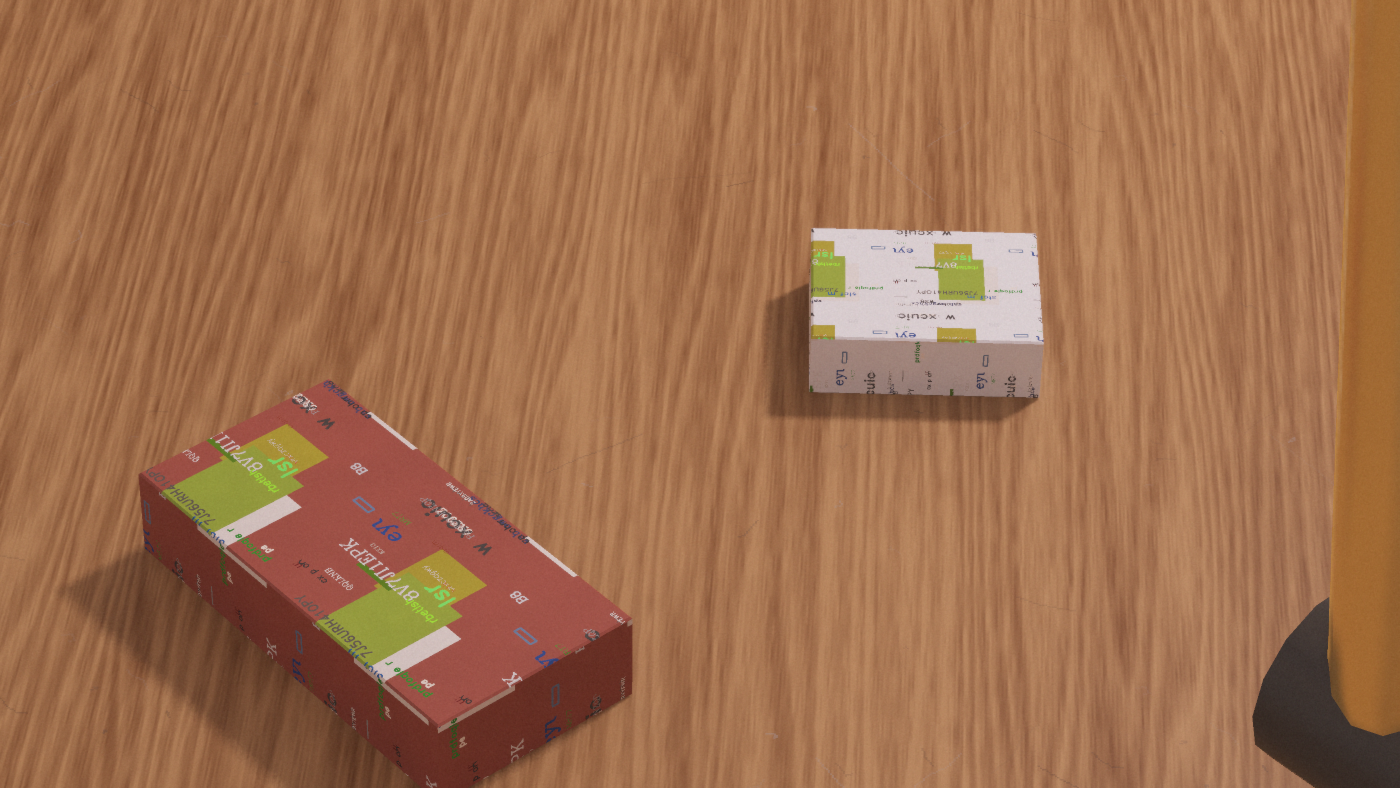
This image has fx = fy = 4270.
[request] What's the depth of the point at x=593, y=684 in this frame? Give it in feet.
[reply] 5.0 feet
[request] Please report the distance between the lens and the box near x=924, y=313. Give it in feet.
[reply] 5.4 feet
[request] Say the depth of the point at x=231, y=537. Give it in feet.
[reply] 5.0 feet
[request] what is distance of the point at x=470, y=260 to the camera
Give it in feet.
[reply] 5.7 feet
